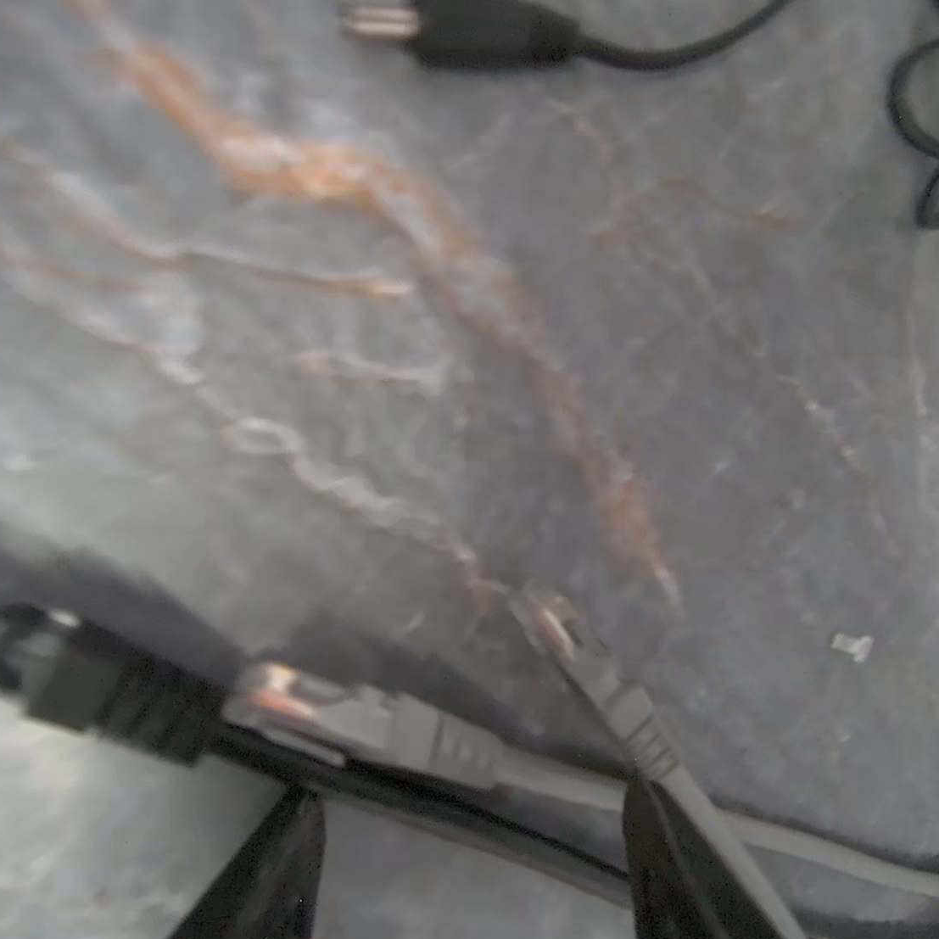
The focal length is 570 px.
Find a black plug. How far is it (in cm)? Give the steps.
Pixel: (477, 36)
Edges: (354, 35), (581, 35)
Size in pixels = 581 - 354 = 227 px
Real size ~ 3.5 cm
Distance from the camera = focal length * real size / size in pixels = 570 * 3.5 / 227 = 8.8 cm
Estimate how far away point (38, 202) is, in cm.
7.0
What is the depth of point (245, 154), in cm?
7.7
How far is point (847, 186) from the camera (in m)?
0.12
